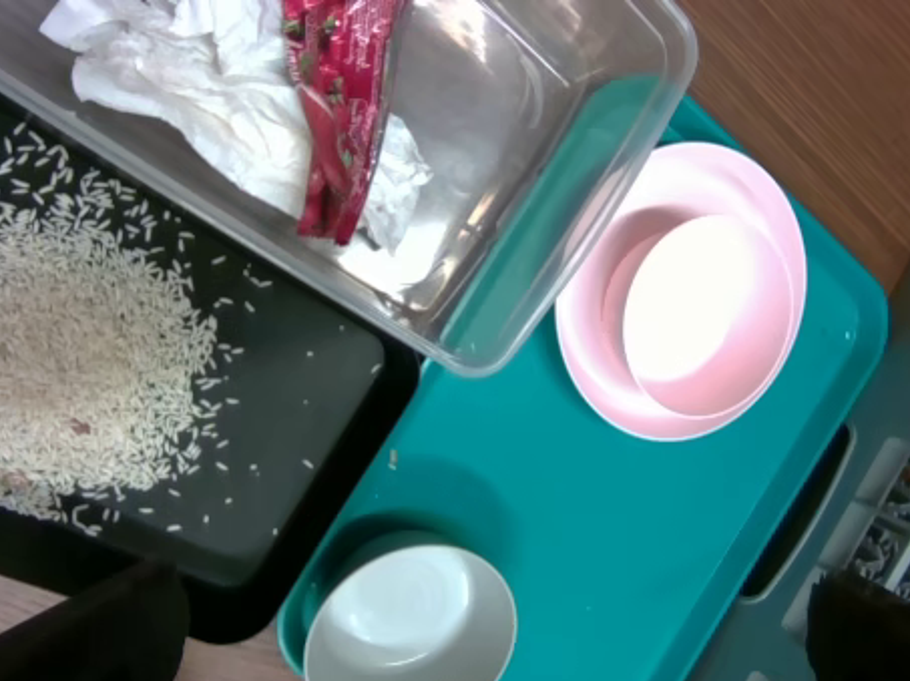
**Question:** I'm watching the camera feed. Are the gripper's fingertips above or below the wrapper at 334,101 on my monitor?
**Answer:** Below.

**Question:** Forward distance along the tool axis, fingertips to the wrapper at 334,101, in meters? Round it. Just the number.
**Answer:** 0.24

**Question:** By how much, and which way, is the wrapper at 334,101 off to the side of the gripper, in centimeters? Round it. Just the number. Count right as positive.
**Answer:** -7

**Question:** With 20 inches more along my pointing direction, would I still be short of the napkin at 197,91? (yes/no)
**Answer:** No.

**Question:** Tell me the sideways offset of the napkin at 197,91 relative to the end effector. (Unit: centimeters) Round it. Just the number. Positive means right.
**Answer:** -13

